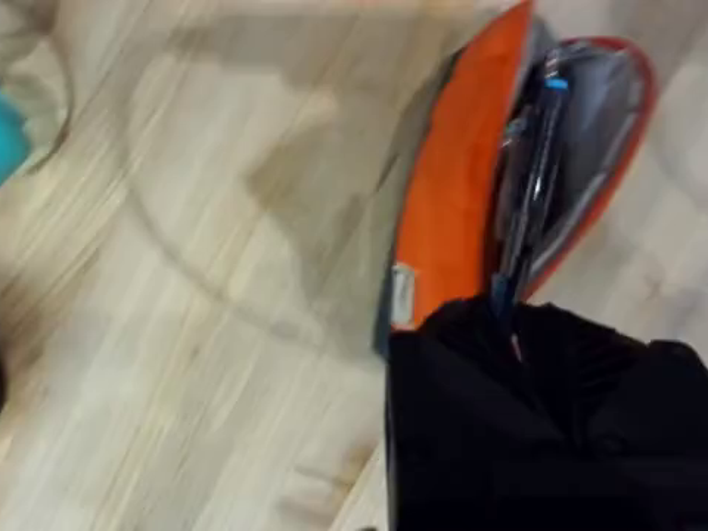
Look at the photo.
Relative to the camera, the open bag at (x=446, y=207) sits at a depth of 27 cm.
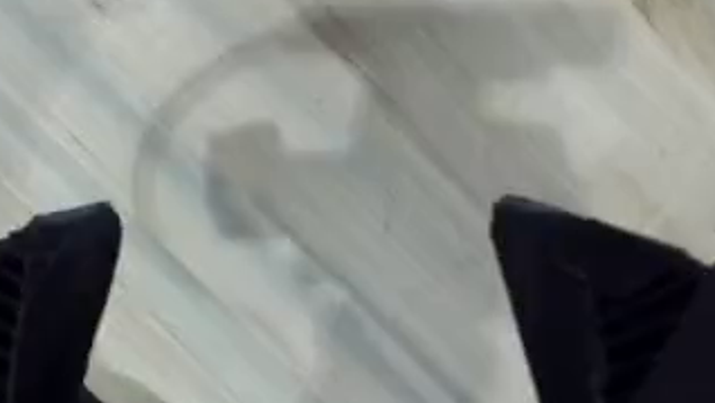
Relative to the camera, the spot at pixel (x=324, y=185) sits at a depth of 47 cm.
